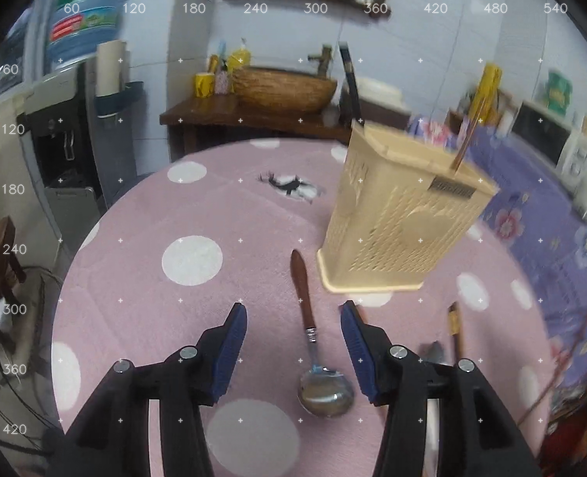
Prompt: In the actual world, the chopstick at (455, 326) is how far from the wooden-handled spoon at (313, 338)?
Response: 7.0 inches

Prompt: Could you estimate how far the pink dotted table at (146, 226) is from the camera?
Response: 10.3 inches

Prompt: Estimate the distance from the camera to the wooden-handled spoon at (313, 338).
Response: 7.8 inches

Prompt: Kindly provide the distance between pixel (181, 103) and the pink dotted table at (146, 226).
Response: 28.3 inches

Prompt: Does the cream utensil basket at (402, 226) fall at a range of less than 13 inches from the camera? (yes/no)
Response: yes

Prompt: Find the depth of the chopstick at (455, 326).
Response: 8.7 inches

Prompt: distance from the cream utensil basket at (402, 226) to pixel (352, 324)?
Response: 4.5 inches

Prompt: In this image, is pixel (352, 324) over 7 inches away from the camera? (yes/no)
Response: no

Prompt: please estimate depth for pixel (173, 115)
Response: 24.6 inches

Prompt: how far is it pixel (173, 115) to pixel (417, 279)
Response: 31.0 inches

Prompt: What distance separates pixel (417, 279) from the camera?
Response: 9.8 inches

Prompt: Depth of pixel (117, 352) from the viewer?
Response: 5.8 inches

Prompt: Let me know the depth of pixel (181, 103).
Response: 28.6 inches

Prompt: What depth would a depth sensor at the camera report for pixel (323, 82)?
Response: 25.3 inches

